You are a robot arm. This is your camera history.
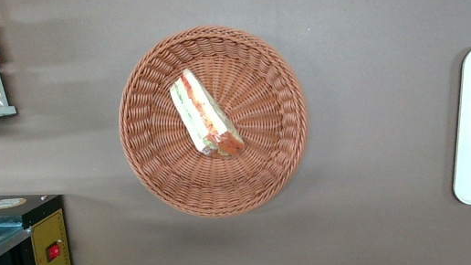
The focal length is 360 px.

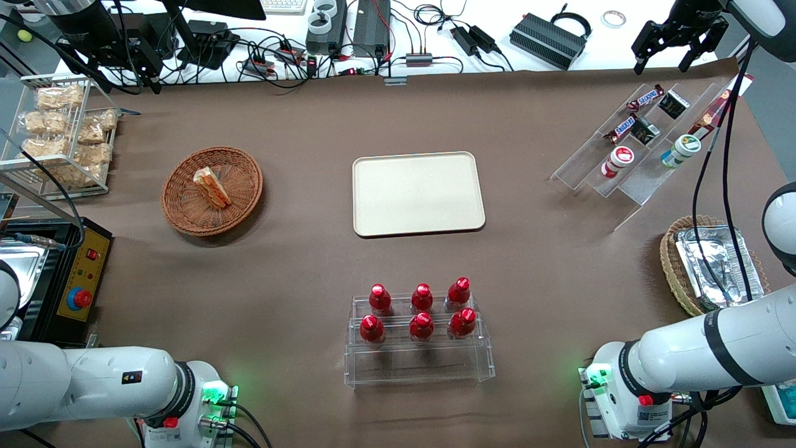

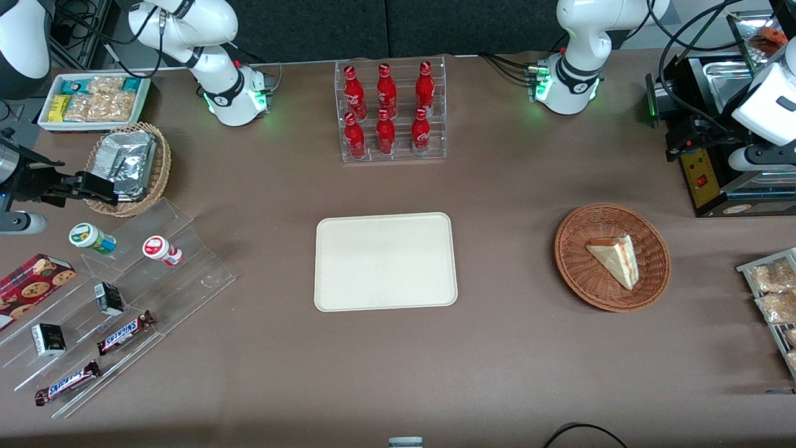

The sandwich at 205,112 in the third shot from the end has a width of 5.5 cm.
